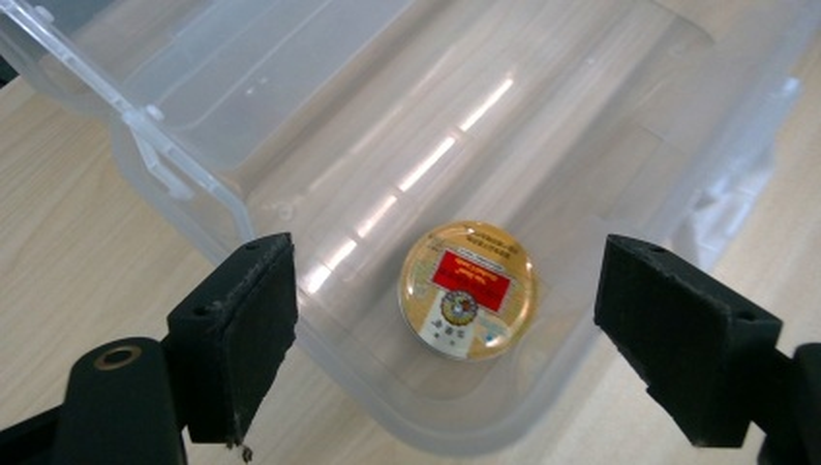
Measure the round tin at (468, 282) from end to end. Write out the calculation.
True size ≈ 6.9 cm
Endpoints: (468, 221), (468, 359)
Size in the image = 359 − 221 = 138 px
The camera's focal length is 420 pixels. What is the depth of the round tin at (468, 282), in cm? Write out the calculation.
Distance from the camera = focal length × true size ÷ size in the image = 420 × 6.9 ÷ 138 = 21.0 cm
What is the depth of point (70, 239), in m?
0.250
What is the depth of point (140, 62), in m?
0.289
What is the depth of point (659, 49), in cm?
28.2
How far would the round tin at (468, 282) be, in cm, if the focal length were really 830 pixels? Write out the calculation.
Distance from the camera = focal length × true size ÷ size in the image = 830 × 6.9 ÷ 138 = 41.5 cm
